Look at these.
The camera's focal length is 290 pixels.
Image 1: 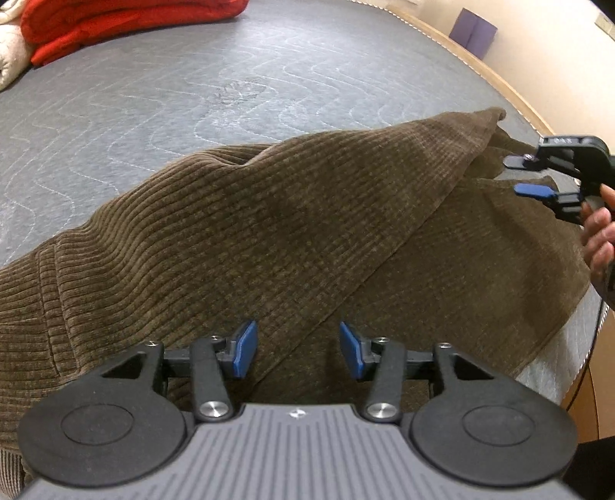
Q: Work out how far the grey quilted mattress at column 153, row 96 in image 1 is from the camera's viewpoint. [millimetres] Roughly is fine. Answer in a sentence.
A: Relative to the camera, the grey quilted mattress at column 153, row 96 in image 1 sits at a depth of 320 millimetres.
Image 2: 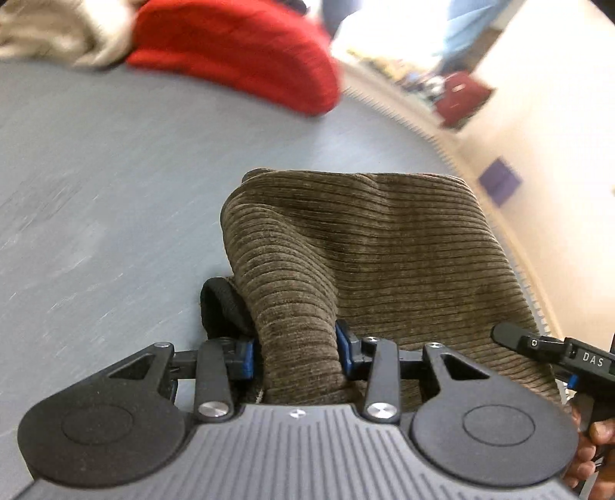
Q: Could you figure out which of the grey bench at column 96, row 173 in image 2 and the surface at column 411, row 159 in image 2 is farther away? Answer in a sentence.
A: Looking at the grey bench at column 96, row 173 in image 2 and the surface at column 411, row 159 in image 2, the one further back is the surface at column 411, row 159 in image 2.
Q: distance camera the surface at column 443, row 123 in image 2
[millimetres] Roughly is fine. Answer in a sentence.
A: From where the picture was taken, the surface at column 443, row 123 in image 2 is about 1319 millimetres away.
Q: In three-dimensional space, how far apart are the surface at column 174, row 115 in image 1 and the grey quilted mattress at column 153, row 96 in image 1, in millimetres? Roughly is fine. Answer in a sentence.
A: The straight-line distance between the surface at column 174, row 115 in image 1 and the grey quilted mattress at column 153, row 96 in image 1 is 70 millimetres.
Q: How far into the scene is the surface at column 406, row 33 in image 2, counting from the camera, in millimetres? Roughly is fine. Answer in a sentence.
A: Looking through the camera, the surface at column 406, row 33 in image 2 is about 1187 millimetres away.
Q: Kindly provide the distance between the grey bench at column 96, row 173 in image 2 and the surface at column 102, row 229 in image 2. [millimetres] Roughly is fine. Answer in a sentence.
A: Measured in 3D, the distance from the grey bench at column 96, row 173 in image 2 to the surface at column 102, row 229 in image 2 is 104 millimetres.
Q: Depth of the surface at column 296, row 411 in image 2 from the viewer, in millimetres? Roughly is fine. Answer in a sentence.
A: Looking through the camera, the surface at column 296, row 411 in image 2 is about 60 millimetres away.
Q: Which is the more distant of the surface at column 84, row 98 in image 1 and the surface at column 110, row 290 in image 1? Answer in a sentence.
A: Of the surface at column 84, row 98 in image 1 and the surface at column 110, row 290 in image 1, the camera is farther from the surface at column 84, row 98 in image 1.
